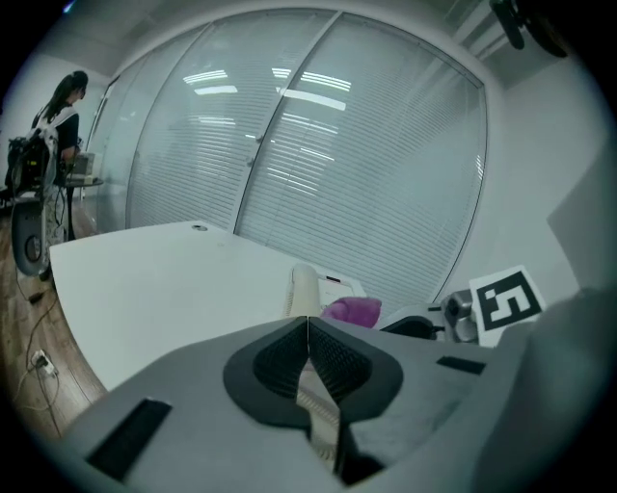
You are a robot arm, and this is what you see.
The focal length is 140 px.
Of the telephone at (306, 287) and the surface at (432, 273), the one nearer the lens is the telephone at (306, 287).
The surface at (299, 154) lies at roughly 55.3cm from the camera.
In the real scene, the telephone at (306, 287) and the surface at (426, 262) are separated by 67.5cm, point to point.
